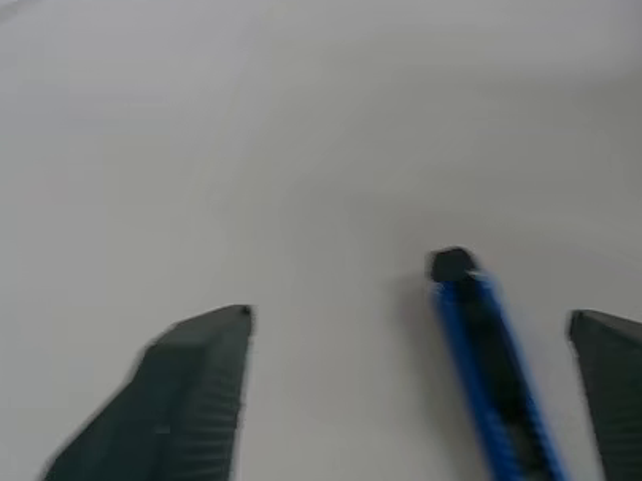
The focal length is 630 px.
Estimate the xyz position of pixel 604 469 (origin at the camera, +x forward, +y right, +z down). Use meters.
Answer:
(0.085, 0.041, 0.033)

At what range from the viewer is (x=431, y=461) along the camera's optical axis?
136 millimetres

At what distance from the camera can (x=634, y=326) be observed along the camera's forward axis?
0.280 feet

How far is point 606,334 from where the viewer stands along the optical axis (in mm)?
86

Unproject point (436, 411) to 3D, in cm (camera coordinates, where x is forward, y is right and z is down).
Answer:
(14.3, 2.7, 4.1)

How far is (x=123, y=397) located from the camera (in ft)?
0.230

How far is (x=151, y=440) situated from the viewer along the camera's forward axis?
0.064 metres

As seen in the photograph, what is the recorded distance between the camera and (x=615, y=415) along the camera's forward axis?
8.1cm

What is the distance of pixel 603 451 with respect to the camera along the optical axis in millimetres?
85

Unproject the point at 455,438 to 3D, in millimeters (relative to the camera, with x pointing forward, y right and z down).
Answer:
(140, 31, 46)

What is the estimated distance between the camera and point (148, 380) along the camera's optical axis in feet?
0.238

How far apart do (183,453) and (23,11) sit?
0.221m

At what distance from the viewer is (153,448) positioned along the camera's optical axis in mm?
63
